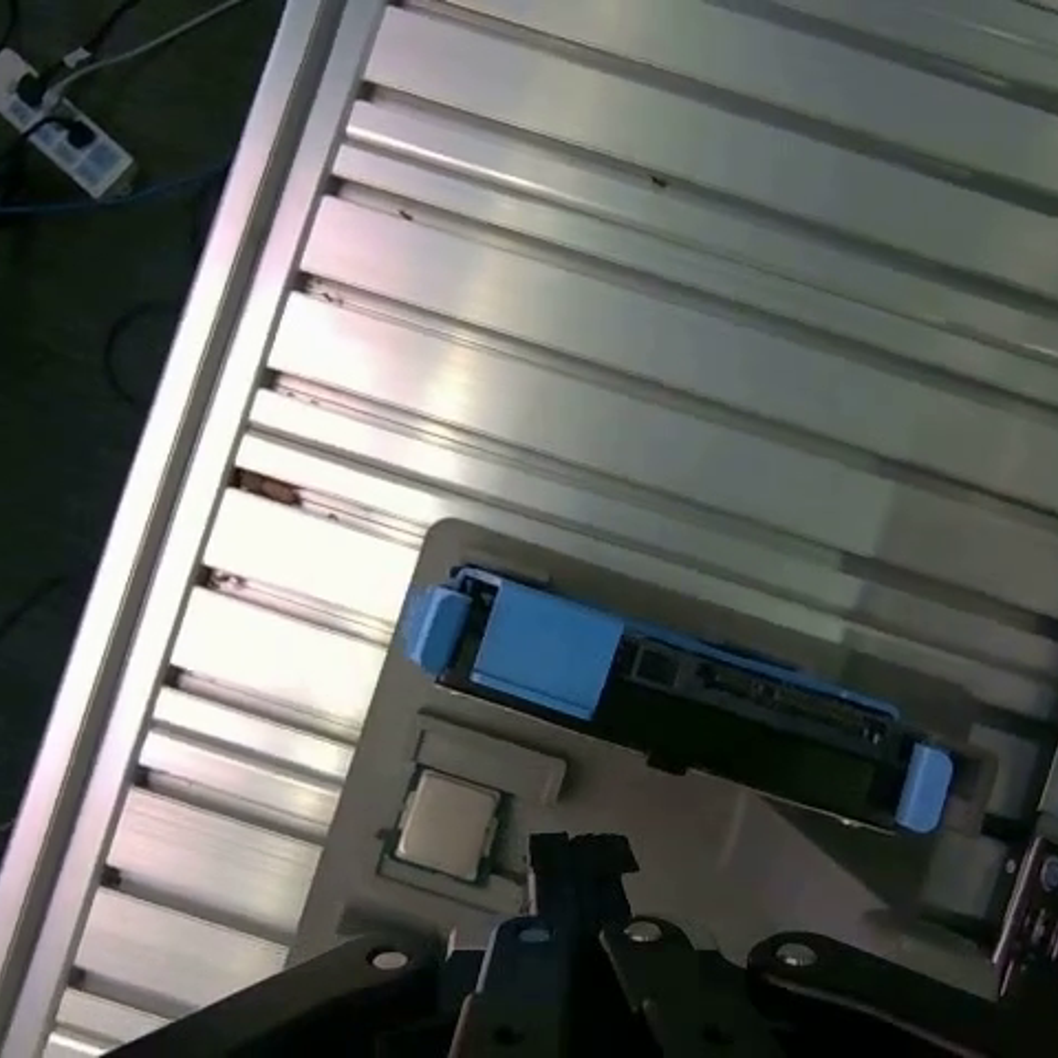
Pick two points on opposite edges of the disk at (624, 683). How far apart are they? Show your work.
Real span ≈ 11.4 cm
Edges: (407, 613), (951, 790)
Apparent span = √((951 − 407)² + (790 − 613)²) = 572 px
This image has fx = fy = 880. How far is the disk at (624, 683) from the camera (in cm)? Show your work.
Distance from the camera = focal length × real span / apparent span = 880 × 11.4 / 572 = 17.5 cm
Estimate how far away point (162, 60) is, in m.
1.20
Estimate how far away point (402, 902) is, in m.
0.32
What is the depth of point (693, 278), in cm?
34.2
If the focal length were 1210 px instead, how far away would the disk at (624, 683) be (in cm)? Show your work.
Distance from the camera = focal length × real span / apparent span = 1210 × 11.4 / 572 = 24.1 cm
